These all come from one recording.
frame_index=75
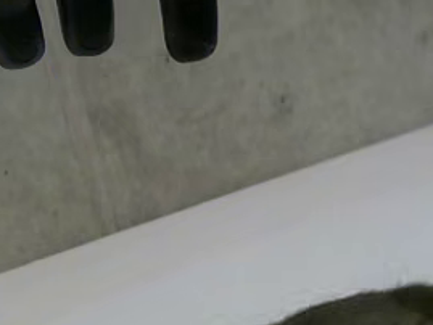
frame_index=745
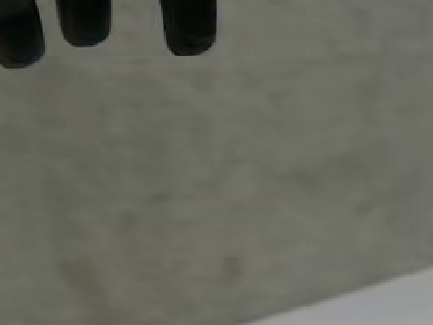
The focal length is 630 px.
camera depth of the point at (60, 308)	640 millimeters
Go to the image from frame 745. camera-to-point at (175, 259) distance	705 millimeters
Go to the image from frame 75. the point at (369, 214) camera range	533 millimeters
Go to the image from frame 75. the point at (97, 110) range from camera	605 millimeters
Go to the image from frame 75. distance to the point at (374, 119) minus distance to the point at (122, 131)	118 millimeters
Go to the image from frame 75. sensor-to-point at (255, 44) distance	666 millimeters
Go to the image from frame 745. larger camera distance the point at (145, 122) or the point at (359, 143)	The point at (359, 143)
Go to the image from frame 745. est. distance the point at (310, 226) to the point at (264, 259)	77 millimeters
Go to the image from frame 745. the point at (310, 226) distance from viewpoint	794 millimeters
